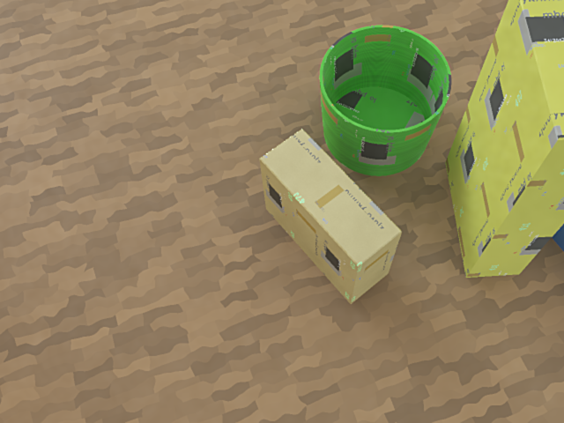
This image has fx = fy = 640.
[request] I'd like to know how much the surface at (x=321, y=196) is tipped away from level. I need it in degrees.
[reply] 0°.
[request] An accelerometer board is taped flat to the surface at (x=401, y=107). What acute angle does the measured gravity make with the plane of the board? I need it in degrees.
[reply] 90°.
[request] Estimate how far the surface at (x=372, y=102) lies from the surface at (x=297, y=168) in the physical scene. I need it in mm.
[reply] 159 millimeters.
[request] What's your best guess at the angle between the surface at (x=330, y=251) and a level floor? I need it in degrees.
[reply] 90°.
